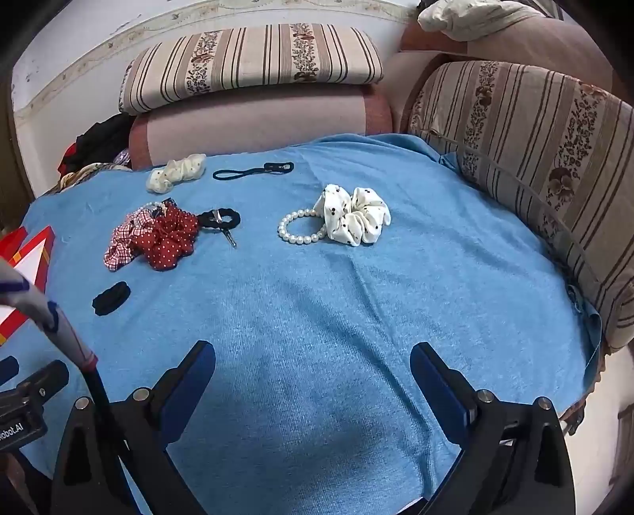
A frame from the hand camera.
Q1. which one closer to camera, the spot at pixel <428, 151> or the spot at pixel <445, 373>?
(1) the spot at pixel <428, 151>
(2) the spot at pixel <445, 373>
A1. (2) the spot at pixel <445, 373>

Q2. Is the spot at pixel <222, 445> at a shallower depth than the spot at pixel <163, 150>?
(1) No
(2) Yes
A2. (2) Yes

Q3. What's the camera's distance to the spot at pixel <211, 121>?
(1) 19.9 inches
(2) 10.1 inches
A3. (1) 19.9 inches

